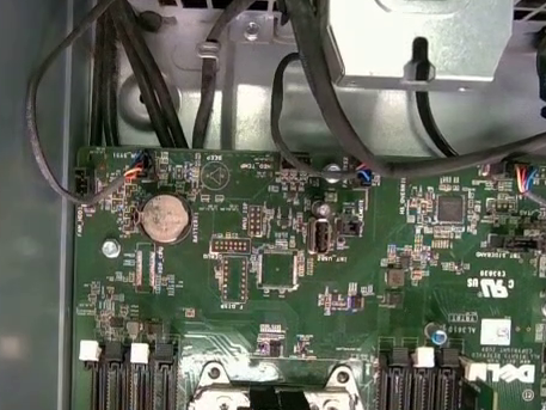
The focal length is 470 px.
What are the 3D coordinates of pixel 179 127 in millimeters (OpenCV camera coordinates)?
(-43, -35, 215)

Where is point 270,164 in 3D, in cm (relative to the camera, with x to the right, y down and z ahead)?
(-0.1, -1.7, 20.5)

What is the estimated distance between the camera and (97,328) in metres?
0.200

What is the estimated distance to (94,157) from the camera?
0.201 m

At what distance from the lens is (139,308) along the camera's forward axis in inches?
7.91

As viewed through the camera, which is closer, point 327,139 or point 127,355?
point 127,355

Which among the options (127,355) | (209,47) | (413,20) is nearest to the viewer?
(413,20)

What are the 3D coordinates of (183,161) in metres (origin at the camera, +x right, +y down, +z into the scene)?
(-0.039, -0.018, 0.203)

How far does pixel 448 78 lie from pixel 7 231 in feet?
0.462

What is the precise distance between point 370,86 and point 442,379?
0.435ft

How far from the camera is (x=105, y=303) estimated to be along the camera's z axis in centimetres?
20.0

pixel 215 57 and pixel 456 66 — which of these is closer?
pixel 456 66

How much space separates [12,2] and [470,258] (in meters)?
0.200

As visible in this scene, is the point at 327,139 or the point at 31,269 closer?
the point at 31,269

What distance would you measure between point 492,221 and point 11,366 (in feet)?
0.651

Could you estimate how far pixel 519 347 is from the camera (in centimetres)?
20.8

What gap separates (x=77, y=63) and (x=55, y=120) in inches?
1.28

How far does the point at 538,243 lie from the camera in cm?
19.9

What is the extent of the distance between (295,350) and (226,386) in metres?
0.034

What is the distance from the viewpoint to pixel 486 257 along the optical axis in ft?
0.685

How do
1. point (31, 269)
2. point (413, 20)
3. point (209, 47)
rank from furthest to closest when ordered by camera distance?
point (209, 47), point (31, 269), point (413, 20)

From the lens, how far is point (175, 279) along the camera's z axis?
0.202 m

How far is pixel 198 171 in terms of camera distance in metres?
0.204
